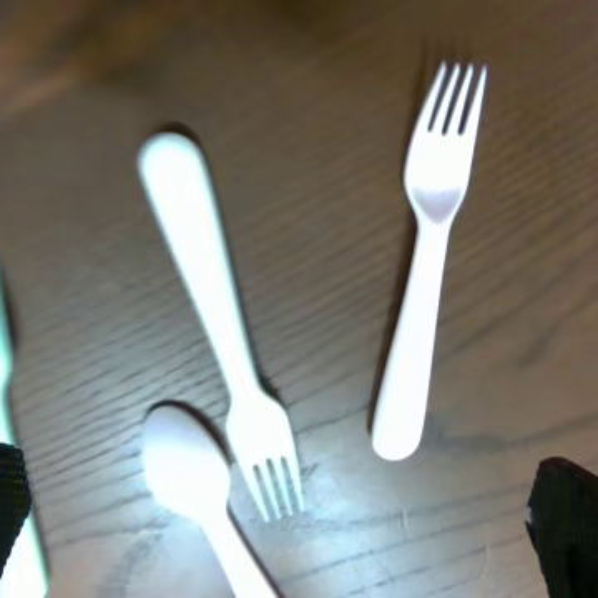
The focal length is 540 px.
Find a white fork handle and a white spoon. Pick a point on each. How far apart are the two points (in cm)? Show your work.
White fork handle: pixel (406, 374), depth ~ 22.7 cm
White spoon: pixel (185, 462), depth ~ 23.0 cm
Gap in the image plane ~ 10.1 cm
Depth gap = 23.0 - 22.7 = 0.3 cm
Distance = sqrt(gap in the image plane**2 + depth gap**2) = sqrt(10.1**2 + 0.3**2) = 10.1 cm
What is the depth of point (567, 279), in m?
0.227
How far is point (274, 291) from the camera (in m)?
0.216
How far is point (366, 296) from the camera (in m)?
0.221
